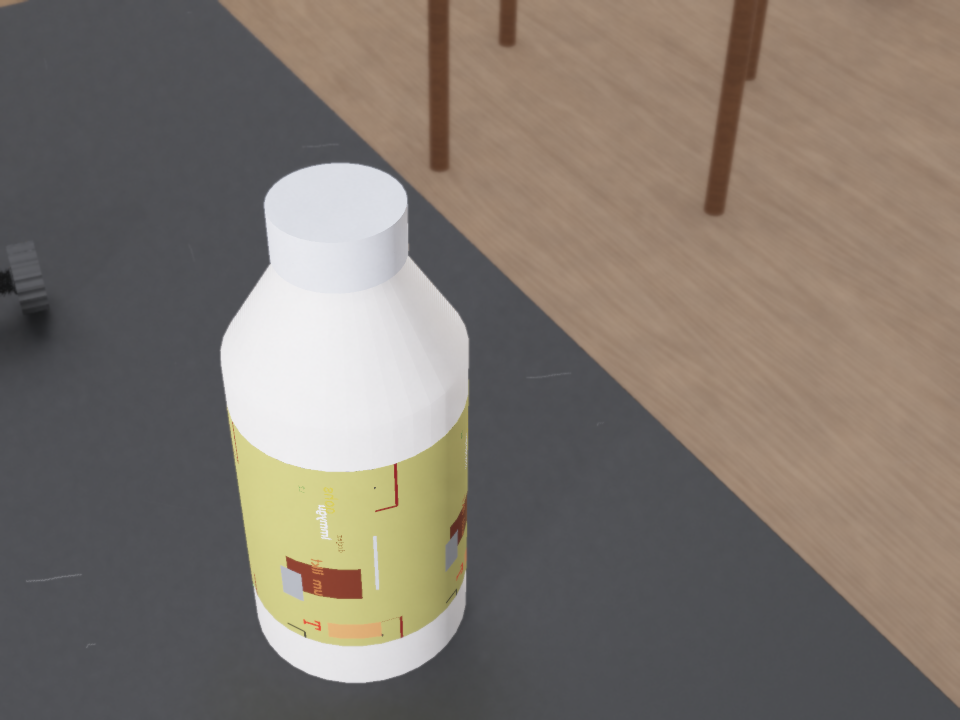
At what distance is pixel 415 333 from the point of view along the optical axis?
0.956 ft

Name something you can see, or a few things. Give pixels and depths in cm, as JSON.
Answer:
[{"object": "bottle", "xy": [350, 432], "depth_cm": 28.8}]

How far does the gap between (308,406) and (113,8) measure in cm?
41.3

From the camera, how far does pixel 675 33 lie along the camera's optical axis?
216.9 centimetres

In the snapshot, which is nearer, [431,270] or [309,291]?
[309,291]

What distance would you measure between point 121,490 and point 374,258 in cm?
15.7

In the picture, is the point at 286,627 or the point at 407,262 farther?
the point at 286,627

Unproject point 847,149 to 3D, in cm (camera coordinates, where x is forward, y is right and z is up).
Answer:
(190.5, 52.2, 29.9)

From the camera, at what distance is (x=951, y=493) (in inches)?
54.79

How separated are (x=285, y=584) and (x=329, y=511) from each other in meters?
0.03

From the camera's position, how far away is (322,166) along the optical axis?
0.963ft

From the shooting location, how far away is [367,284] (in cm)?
28.1

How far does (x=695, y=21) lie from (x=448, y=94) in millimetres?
617

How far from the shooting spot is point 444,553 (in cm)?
33.0

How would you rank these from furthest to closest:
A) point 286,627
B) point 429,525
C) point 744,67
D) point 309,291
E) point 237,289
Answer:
point 744,67 → point 237,289 → point 286,627 → point 429,525 → point 309,291

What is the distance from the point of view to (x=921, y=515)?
53.83 inches

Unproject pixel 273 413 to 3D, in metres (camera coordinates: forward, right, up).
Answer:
(0.290, -0.045, -0.012)

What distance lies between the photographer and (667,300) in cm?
163.3
